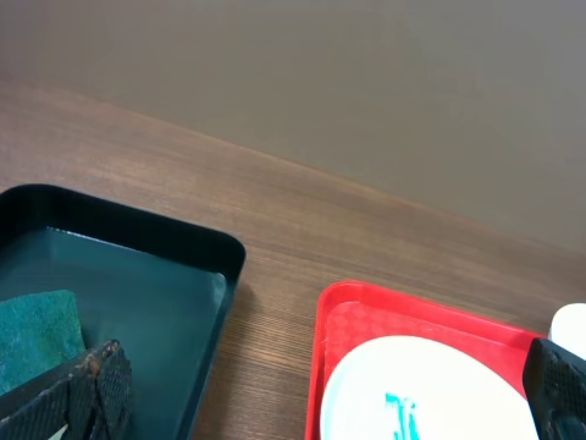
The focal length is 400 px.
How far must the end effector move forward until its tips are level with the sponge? About 0.093 m, forward only.
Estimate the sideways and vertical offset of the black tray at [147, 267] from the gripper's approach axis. The gripper should go 0.152 m left and 0.108 m down.
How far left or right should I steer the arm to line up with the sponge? 0.167 m left.
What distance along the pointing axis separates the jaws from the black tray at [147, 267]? It's 0.208 m.
